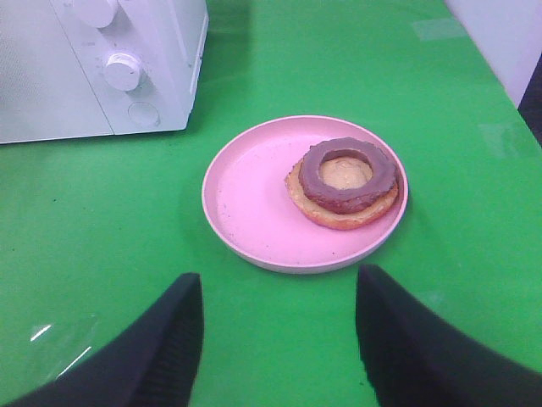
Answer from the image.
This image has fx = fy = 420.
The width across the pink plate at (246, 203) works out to twenty-one centimetres.
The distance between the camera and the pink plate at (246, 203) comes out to forty-six centimetres.
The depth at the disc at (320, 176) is forty-four centimetres.
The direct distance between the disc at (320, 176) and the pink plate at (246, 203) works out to nine centimetres.
